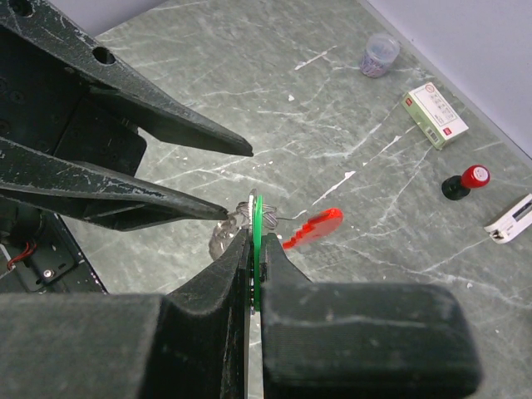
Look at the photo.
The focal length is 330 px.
A bar sliding in from the left side of the image would reach which one last, the green key located at column 258, row 224 or the red-and-black knob?
The red-and-black knob.

Suppose someone mistakenly exchanged the positions of the green key located at column 258, row 224 and the red-and-black knob. Would the green key located at column 258, row 224 end up on the left or right of the red-and-black knob from this camera's view?
Right.

If a sensor reports each object's distance from the lens in meters, which reading would be lower, the red-and-black knob or the green key located at column 258, row 224?
The green key.

